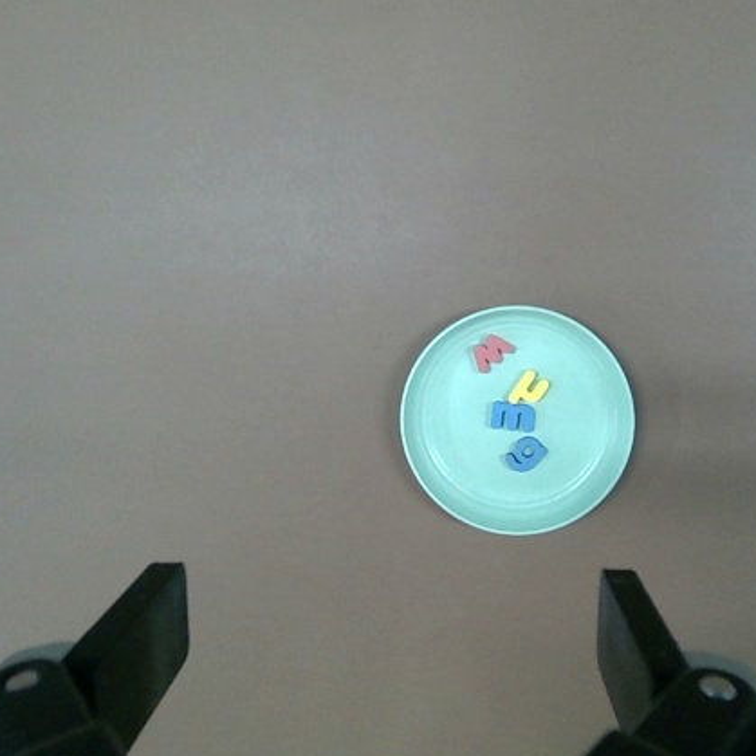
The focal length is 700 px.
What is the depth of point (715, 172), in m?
0.592
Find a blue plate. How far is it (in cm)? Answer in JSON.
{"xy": [518, 450], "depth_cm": 61.9}
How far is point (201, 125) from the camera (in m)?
0.627
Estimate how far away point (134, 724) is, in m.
0.126
